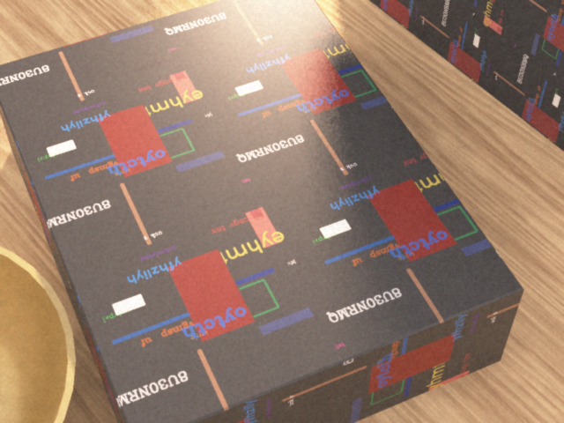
1. Depth of the surface at x=1, y=140 from the viewer?
The surface at x=1, y=140 sits about 537 millimetres away.
2. I want to know how far the surface at x=130, y=61 is from the camera.
It's 490 millimetres away.
3. Which one is closer to the lens, the surface at x=47, y=130 or the surface at x=164, y=367, in this image?
the surface at x=164, y=367
